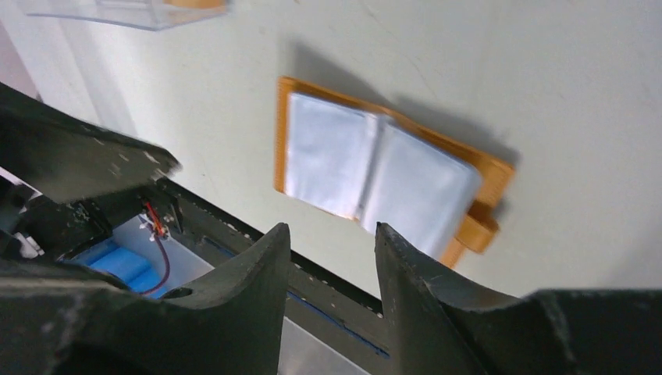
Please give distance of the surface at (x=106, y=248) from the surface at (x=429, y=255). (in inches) 30.0 inches
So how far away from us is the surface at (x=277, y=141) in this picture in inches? 11.1 inches
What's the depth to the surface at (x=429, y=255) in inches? 9.1 inches
